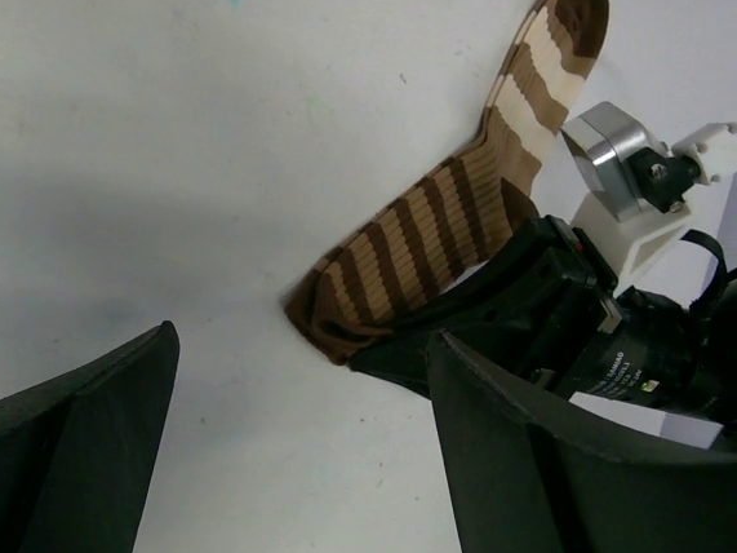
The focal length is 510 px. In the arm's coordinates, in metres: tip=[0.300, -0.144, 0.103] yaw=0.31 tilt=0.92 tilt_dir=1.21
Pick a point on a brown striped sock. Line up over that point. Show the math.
Brown striped sock: at (462, 211)
Going straight down, the gripper lands at: (176, 284)
Offset right in the picture ≈ 0.182 m
Offset up in the picture ≈ 0.026 m
Picture right, in the arm's axes = (cos(yaw), sin(yaw)) = (cos(0.31), sin(0.31)) = (0.952, 0.305)
Picture up, in the arm's axes = (-sin(yaw), cos(yaw)) = (-0.305, 0.952)
Move = offset right × picture right + offset up × picture up = 0.182 × (0.952, 0.305) + 0.026 × (-0.305, 0.952) = (0.165, 0.080) m
New position = tip + move = (0.300, -0.144) + (0.165, 0.080) = (0.465, -0.064) m
Distance to move = √(0.165² + 0.080²) = 0.183 m
Lined up before the move (within 0.02 m)? 0.183 ≥ 0.02, so no
